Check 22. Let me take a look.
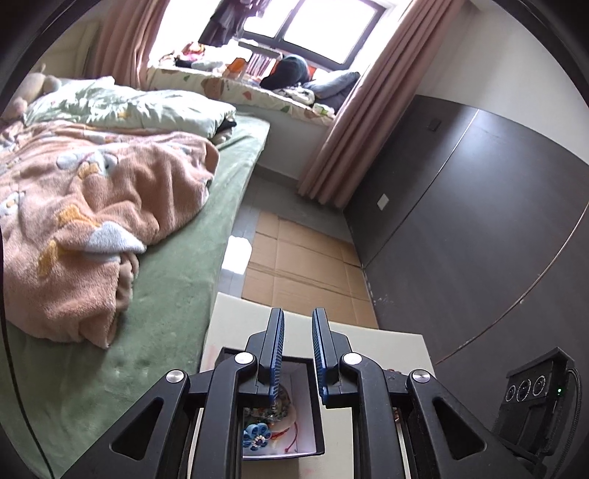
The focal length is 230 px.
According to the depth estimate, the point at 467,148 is 75cm from the camera.
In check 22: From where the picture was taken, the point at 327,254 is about 134cm away.
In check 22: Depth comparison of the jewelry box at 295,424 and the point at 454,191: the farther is the point at 454,191.
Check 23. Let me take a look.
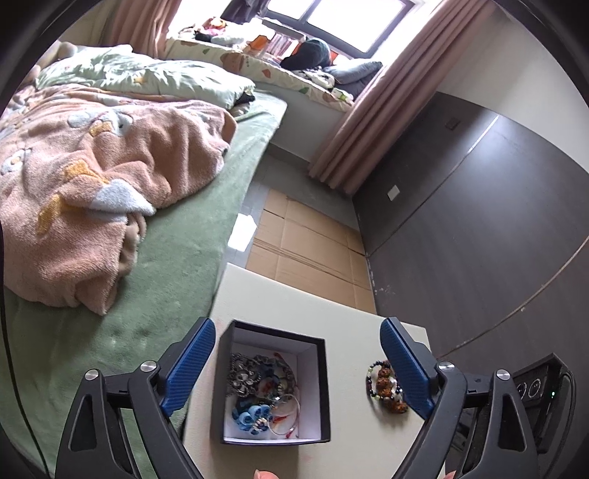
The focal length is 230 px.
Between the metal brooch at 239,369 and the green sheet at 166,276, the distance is 14cm.
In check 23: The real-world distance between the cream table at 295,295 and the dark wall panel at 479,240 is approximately 80cm.
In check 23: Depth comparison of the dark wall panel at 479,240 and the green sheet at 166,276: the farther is the dark wall panel.
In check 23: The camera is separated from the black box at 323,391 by 20cm.
